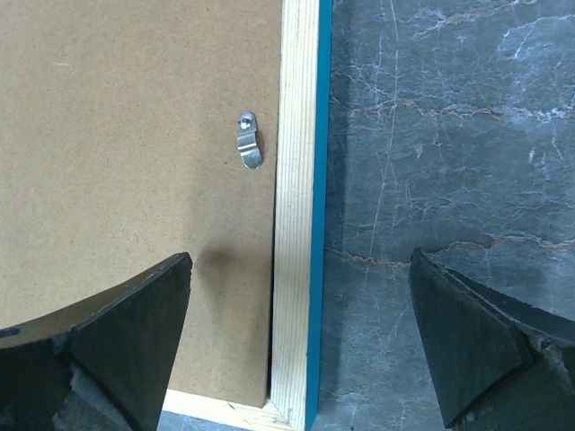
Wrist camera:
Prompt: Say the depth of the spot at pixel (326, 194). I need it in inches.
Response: 6.4 in

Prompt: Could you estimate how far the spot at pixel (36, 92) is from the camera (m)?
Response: 0.186 m

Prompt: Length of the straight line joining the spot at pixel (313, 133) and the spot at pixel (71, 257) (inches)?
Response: 4.9 in

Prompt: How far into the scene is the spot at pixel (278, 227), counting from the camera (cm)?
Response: 14.8 cm

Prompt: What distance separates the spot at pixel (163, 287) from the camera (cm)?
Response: 11.9 cm

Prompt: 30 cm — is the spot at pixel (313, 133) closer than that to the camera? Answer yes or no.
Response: Yes

